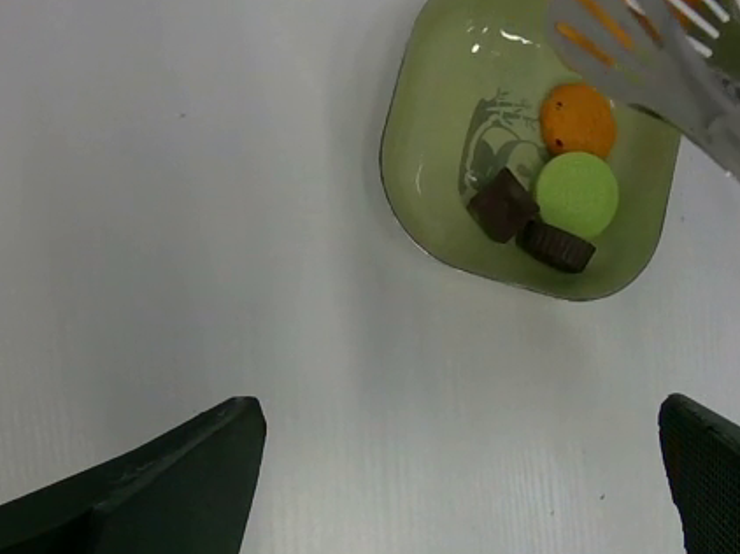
What's the left-right separation from the fingertips to the round green cookie at (576, 184)? Roughly is fine. Don't use digits. -> six centimetres right
What's the sideways correction so the jaws line up with the orange round at (576, 118)? Roughly is fine. Don't use digits. -> six centimetres right
Identify whether the light green plate at (479, 71) is left or right of the gripper in the image. -> right
